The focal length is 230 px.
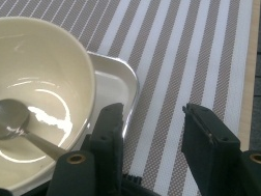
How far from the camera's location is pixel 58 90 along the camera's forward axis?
0.194 m

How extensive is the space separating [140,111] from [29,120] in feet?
0.312

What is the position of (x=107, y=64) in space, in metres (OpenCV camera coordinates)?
(-0.022, -0.031, 0.217)

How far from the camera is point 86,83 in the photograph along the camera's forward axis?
157 mm

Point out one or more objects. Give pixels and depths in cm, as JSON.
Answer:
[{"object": "metal spoon", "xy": [5, 118], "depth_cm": 17.5}, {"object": "small metal tray", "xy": [115, 79], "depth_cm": 21.9}]

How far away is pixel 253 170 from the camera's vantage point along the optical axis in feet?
0.205

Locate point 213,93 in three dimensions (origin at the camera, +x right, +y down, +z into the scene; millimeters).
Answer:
(81, -4, 217)

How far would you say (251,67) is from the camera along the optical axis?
234 mm

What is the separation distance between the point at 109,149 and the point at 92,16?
0.704 feet

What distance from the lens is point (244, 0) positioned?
0.898 ft

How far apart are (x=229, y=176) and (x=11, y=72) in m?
0.180

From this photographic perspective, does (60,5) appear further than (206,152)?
Yes

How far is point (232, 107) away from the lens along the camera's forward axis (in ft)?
0.691

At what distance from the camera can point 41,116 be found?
7.43 inches

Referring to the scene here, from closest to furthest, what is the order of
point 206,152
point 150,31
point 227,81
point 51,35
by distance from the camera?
point 206,152 < point 51,35 < point 227,81 < point 150,31

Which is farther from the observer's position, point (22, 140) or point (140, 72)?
point (140, 72)

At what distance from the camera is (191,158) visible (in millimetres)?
91

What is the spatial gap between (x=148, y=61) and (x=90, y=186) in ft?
0.610
